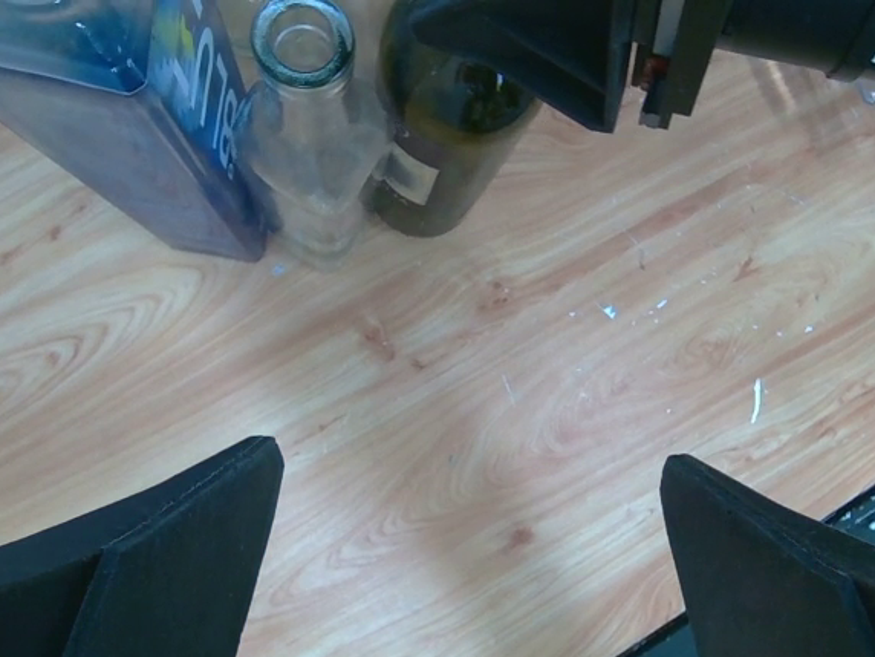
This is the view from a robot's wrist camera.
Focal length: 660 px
The distance from the fingertips to the blue bottle at (x=104, y=75) is 0.132 metres.
